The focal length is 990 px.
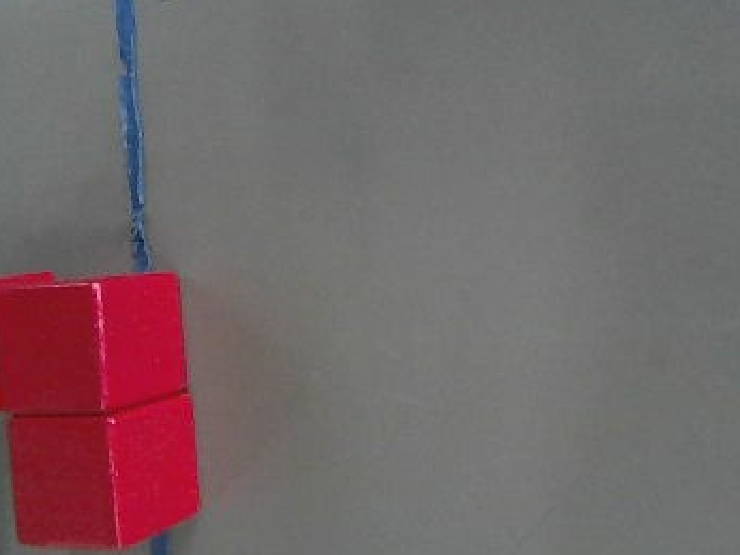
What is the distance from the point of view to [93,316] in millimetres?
375

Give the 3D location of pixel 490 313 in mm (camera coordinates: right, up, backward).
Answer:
(44, -14, -364)

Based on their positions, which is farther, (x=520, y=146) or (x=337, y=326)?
(x=337, y=326)

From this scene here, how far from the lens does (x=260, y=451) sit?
40.8cm

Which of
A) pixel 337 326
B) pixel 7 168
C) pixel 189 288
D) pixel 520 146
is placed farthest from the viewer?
pixel 7 168

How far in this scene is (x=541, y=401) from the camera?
358 millimetres

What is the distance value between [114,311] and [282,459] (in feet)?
0.288

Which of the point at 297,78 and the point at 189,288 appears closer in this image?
the point at 297,78

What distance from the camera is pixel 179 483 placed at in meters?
0.408

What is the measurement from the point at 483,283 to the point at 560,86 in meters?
0.077

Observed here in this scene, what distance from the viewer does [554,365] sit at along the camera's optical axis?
13.98 inches

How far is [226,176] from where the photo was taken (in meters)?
0.407

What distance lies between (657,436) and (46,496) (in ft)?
0.742

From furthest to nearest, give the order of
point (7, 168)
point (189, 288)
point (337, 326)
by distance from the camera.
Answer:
point (7, 168)
point (189, 288)
point (337, 326)

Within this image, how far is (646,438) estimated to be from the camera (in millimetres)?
343

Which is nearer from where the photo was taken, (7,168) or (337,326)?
(337,326)

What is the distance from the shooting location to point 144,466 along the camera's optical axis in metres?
0.390

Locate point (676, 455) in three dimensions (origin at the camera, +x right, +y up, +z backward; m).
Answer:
(0.107, -0.062, -0.339)

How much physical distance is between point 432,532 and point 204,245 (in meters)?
0.147

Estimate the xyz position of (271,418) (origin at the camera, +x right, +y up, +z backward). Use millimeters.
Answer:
(-39, -57, -405)

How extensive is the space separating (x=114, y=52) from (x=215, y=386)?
0.146 metres

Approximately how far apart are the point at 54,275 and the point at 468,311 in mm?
189

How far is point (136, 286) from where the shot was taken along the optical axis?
1.289 ft
